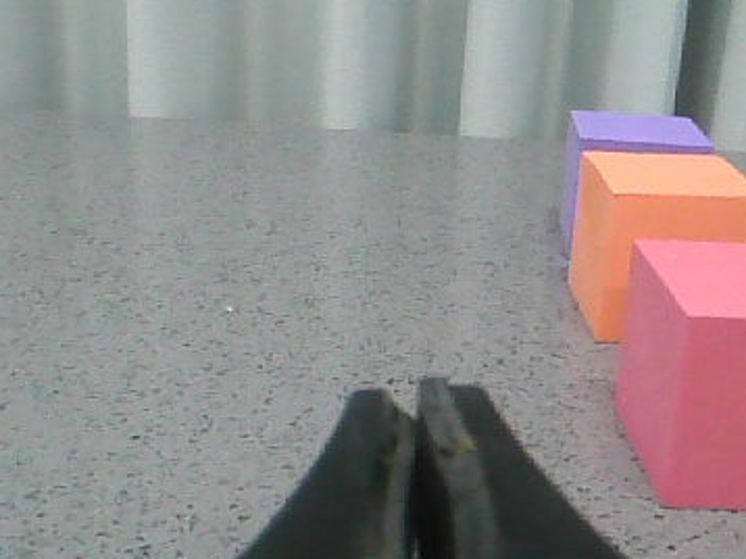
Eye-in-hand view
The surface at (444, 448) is 4 inches above the table.
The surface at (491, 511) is 5 inches above the table.
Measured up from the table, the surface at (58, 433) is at 0 inches.
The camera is 7 inches above the table.
